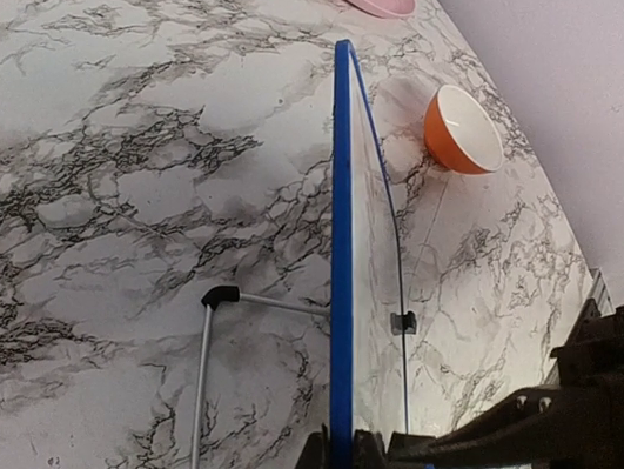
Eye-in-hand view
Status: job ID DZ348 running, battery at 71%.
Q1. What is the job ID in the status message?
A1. The job ID is DZ348.

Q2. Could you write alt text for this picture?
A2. A blue-edged panel stands upright on a marble-patterned surface, with a small bowl to its right and a thin metal frame to its left.

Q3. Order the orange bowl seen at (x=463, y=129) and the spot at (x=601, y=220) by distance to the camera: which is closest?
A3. orange bowl seen at (x=463, y=129)

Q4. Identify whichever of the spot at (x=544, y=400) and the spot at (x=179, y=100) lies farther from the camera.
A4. spot at (x=179, y=100)

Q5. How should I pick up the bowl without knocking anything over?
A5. Grip it gently by the rim and lift it straight up, keeping clear of the upright panel beside it.

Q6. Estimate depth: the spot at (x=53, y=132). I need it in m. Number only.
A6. 0.23

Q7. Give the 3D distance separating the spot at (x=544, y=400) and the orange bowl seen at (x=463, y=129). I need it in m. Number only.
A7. 0.40

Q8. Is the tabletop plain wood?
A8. No, it has a marble pattern.

